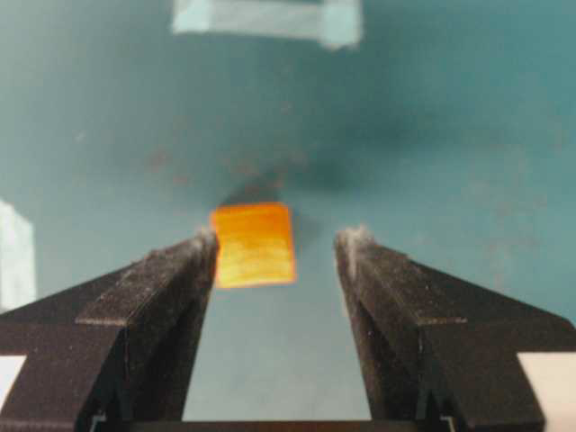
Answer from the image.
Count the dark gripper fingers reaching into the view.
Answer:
Two
Straight-line distance, the block at pixel (253, 244) to the point at (139, 256)?
Answer:
Around 4.6 cm
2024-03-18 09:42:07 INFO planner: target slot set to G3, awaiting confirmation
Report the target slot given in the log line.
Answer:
G3
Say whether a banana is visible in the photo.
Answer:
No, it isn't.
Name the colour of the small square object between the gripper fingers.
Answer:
The small square object is orange.
Who's closer to the camera, the point at (139, 256) or the point at (46, 409)?
Answer:
The point at (46, 409)
